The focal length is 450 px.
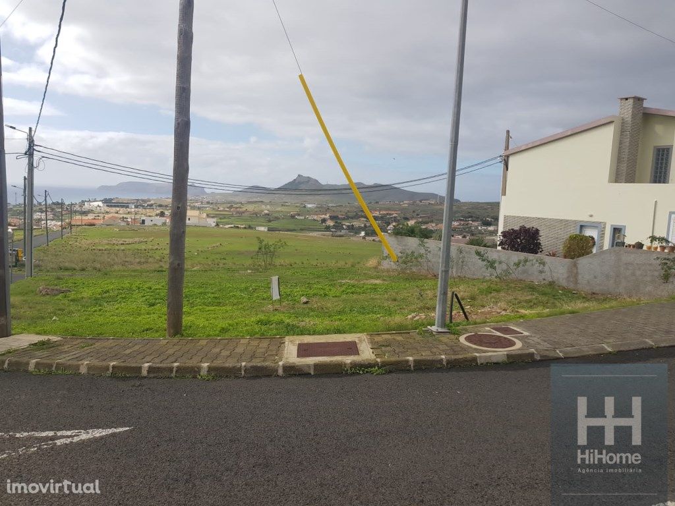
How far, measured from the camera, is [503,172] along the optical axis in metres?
26.9

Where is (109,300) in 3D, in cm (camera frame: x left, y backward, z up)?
(717, -1410, -150)

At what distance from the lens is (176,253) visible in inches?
307

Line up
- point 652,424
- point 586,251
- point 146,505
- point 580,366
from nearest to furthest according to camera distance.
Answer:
point 146,505
point 652,424
point 580,366
point 586,251

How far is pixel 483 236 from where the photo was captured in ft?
143

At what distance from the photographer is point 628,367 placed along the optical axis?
6094 millimetres

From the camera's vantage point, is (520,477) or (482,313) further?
(482,313)

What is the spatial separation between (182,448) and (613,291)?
47.1 ft

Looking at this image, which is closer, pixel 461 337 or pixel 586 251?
pixel 461 337

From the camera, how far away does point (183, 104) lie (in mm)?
7758

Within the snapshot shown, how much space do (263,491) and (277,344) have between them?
383cm

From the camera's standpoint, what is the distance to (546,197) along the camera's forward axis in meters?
23.4

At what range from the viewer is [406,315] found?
11109mm

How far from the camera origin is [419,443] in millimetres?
4078

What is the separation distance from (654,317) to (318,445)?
7916 millimetres

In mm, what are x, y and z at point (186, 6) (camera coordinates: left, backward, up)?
(2599, -7719, 4230)

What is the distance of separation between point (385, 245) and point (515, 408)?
10.7 meters

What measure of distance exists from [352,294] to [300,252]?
25640mm

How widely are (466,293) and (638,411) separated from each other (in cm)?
973

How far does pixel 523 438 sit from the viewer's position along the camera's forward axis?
163 inches

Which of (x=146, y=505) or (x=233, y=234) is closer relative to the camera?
(x=146, y=505)

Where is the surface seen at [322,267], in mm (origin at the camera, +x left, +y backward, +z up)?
(932, -28234, -891)

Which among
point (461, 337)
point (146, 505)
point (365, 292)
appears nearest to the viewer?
point (146, 505)
